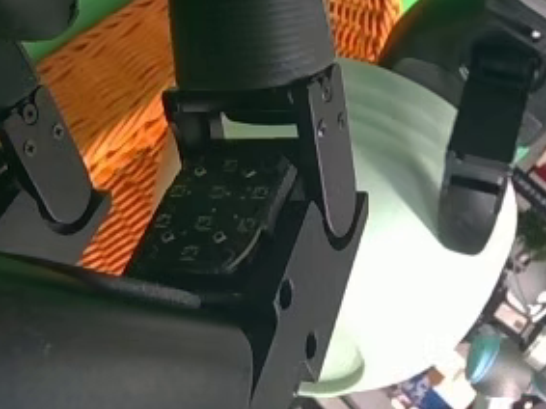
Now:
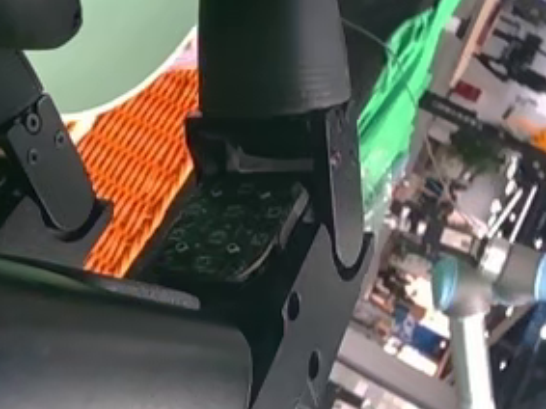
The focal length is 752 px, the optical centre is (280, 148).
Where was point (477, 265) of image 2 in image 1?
[525, 349]
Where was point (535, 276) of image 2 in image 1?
out of view
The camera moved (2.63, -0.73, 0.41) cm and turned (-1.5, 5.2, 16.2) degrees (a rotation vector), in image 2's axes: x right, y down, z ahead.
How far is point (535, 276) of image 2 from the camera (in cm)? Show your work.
In image 1: out of view, so can't triangulate
Depth ≈ 118.7 cm
